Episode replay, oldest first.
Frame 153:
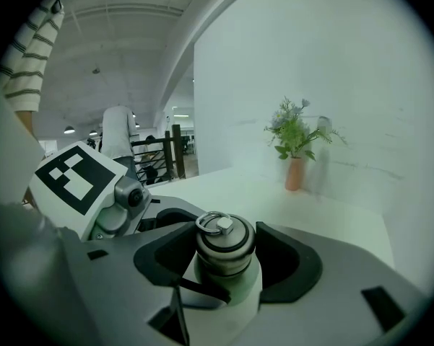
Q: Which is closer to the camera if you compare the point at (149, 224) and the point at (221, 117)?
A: The point at (149, 224)
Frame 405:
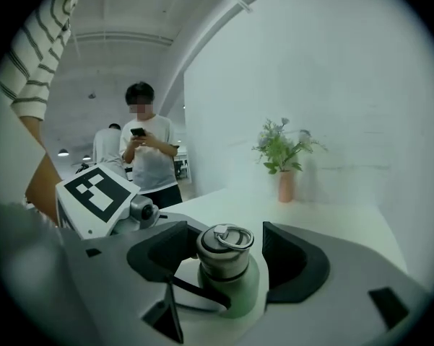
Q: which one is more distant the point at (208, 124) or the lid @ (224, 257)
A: The point at (208, 124)
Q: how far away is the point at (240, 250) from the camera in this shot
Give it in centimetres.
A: 7.4 centimeters
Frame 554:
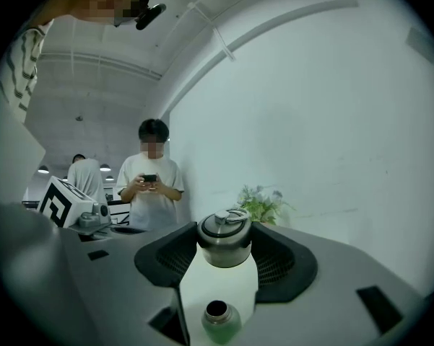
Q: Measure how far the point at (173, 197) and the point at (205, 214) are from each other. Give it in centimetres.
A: 28.1 centimeters
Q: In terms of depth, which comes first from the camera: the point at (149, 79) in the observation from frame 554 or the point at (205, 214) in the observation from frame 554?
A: The point at (205, 214) in the observation from frame 554
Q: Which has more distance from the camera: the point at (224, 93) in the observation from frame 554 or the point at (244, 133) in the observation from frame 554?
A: The point at (224, 93) in the observation from frame 554
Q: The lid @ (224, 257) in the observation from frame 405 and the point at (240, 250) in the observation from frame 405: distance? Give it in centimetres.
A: 1.4 centimeters
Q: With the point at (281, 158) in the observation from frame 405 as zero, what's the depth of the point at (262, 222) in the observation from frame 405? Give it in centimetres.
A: -5.8 centimeters
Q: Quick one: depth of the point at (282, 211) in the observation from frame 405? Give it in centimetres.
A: 34.4 centimeters
